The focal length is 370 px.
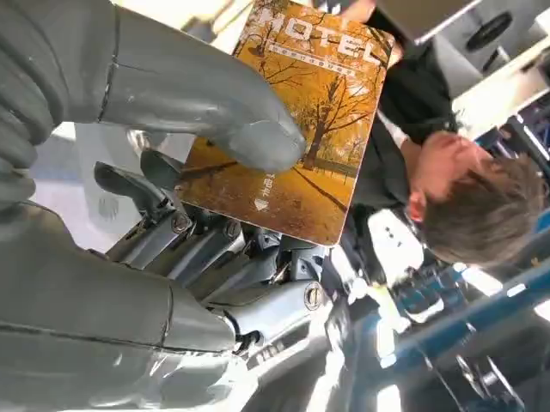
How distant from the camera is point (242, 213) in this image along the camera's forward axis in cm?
11.8

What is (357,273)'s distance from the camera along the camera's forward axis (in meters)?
2.021

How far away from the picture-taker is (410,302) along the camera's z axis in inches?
79.21

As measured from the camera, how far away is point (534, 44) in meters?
2.263

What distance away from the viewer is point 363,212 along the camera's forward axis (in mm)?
2035

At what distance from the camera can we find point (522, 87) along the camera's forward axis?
2.665 m

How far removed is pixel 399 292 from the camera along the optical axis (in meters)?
2.015

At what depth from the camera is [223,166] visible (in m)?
0.121

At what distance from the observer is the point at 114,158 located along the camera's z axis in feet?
4.579
